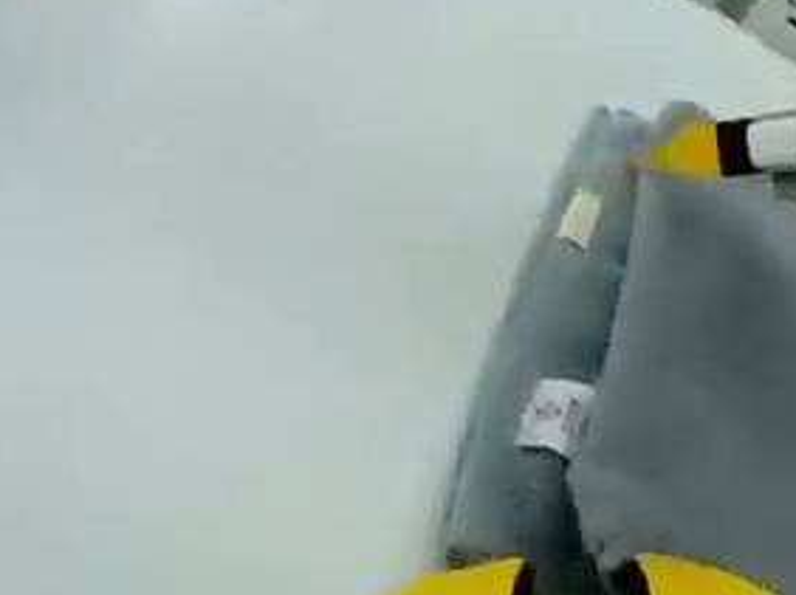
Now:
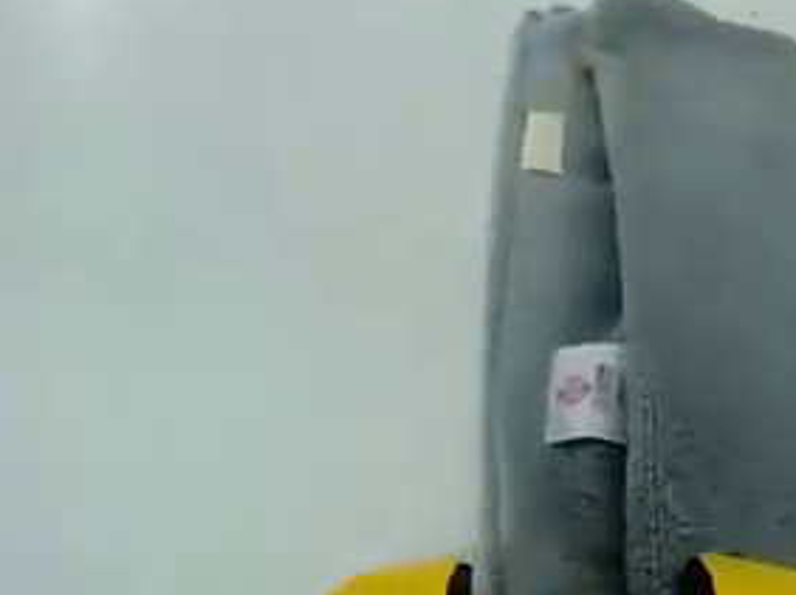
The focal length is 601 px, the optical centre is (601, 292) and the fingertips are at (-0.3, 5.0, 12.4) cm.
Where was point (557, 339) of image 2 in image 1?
[545, 372]
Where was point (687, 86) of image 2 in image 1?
[713, 209]
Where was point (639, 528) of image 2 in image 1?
[571, 530]
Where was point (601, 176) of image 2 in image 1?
[618, 259]
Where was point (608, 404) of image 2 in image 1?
[572, 430]
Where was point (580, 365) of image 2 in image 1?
[557, 394]
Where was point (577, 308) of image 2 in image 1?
[568, 354]
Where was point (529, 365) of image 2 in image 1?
[516, 385]
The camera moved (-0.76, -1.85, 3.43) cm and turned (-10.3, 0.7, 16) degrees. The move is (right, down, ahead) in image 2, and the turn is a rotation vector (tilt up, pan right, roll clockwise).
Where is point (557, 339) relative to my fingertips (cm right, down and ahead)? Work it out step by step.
In image 1: (545, 372)
Lens distortion: small
Corrected for the turn = (545, 372) rotated by (10.3, -0.7, -16) degrees = (547, 278)
Shift in y = 278 - 339 = -61 px
Pixels from centre = 278 - 292 = -14 px
Depth = (focal length × move down - pixels from centre × move ahead) / shift = (601 × (-1.85) - (-14) × 3.43) / (-61) = (-1111.85 - (-48.02)) / (-61) = -1063.83 / (-61) = 17.4 cm
Right of the camera = (x - centre x) × depth / focal length = (557 - 601) × 17.4 / 601 = -1.3 cm
Down from the camera = (y - centre y) × depth / focal length = (339 - 292) × 17.4 / 601 = 1.4 cm
From the fingertips = (right, down, depth) - fingertips = (-1.3, 1.4, 17.4) - (-0.3, 5.0, 12.4) = (-1.0, -3.6, 5.0) cm
Between the fingers? no
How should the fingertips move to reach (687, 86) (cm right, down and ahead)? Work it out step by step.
In image 1: (713, 209)
Lens distortion: too large to triangulate
Depth by eye ≈ 29.5 cm
Right of the camera ≈ 4.4 cm
Down from the camera ≈ -10.7 cm
From the fingertips = (right, down, depth) - fingertips = (4.4, -10.7, 29.5) - (-0.3, 5.0, 12.4) = (4.7, -15.7, 17.1) cm
Between the fingers? no
